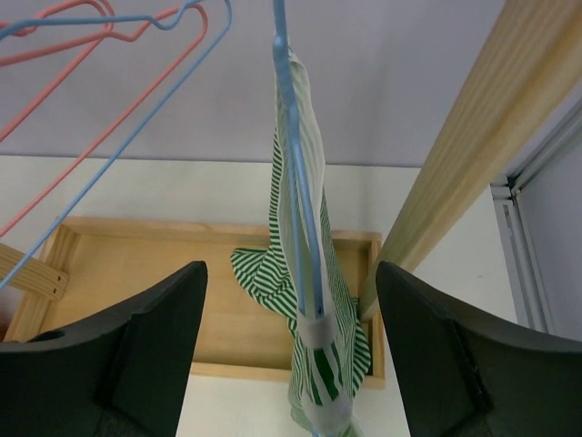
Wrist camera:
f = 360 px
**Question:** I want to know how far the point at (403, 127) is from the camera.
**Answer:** That's 61.2 centimeters.

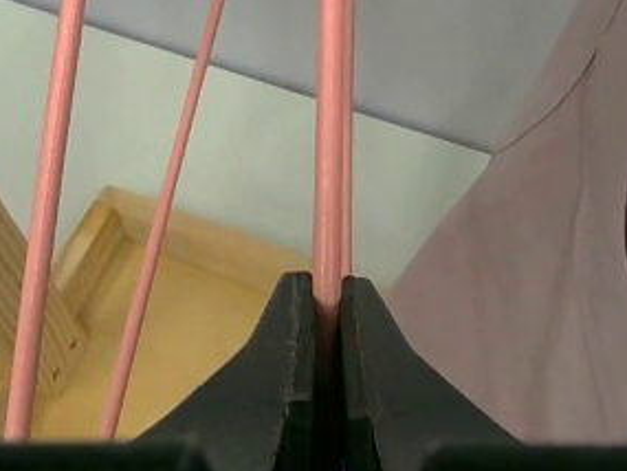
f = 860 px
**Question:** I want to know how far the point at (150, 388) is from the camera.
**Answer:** That's 58.3 centimeters.

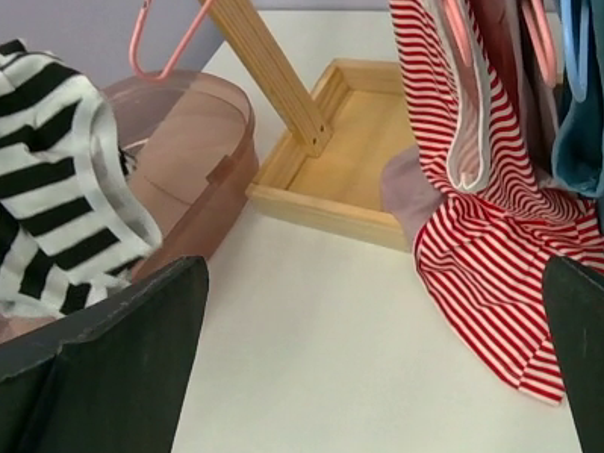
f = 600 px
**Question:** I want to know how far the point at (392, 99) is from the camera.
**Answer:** That's 78.4 centimeters.

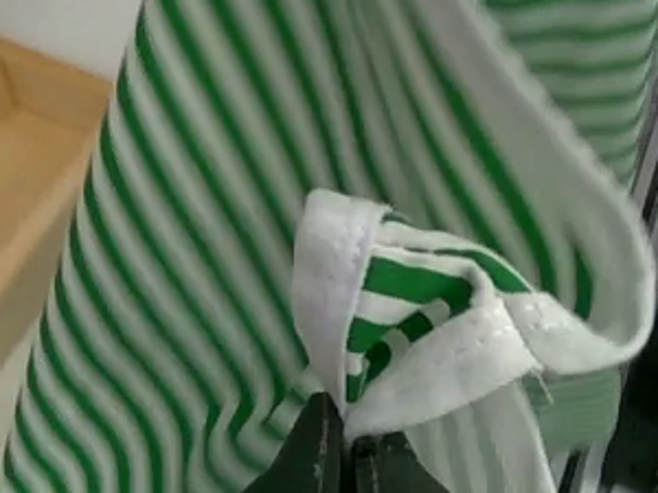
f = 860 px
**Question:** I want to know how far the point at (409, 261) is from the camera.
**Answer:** That's 12.7 centimeters.

